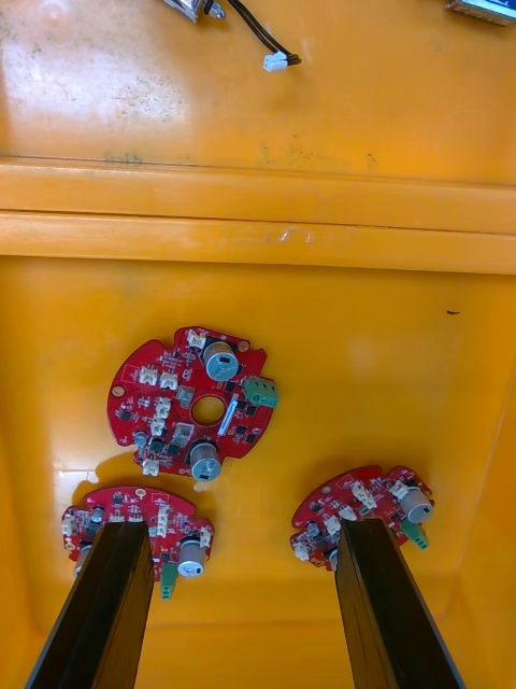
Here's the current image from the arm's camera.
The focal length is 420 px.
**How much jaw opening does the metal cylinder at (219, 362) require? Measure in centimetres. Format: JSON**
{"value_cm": 1.6}

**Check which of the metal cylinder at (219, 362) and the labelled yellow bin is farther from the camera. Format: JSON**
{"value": "metal cylinder"}

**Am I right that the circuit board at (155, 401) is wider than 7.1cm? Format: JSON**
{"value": true}

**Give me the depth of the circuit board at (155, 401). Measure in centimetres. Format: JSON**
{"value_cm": 22.7}

